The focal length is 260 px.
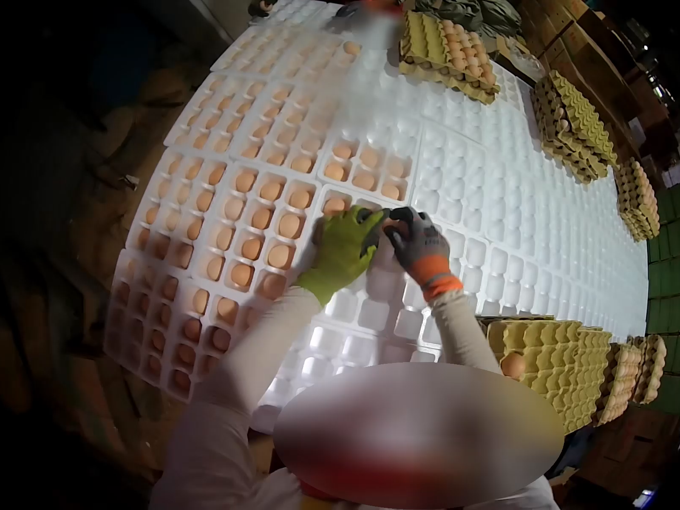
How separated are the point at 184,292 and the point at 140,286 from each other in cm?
11.4

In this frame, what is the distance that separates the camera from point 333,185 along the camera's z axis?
474mm

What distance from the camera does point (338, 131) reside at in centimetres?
50.4

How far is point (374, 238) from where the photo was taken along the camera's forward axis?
1.365 ft

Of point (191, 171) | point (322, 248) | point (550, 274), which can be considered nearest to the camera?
point (322, 248)

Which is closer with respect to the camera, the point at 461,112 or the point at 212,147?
the point at 212,147

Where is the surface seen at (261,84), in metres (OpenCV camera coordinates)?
(-0.189, -0.407, 0.506)

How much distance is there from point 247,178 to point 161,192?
19.7 centimetres

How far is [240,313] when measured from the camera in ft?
1.380

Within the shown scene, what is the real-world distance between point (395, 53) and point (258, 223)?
578mm

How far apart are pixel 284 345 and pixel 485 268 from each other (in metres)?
0.423

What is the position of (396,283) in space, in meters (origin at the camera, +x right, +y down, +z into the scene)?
(0.100, 0.050, 0.460)

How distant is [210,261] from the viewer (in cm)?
46.0

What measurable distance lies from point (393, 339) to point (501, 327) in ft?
0.637

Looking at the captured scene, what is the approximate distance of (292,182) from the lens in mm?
470

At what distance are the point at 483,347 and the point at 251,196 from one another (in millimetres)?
451

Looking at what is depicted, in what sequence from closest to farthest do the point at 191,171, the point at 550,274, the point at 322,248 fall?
the point at 322,248, the point at 191,171, the point at 550,274

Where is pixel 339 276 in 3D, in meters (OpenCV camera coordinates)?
(-0.001, 0.031, 0.370)

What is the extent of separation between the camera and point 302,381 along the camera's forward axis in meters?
0.417

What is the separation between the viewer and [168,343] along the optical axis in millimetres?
390

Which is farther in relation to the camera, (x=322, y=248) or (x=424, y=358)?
(x=424, y=358)

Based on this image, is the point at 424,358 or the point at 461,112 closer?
the point at 424,358

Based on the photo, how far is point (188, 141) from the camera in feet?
1.534
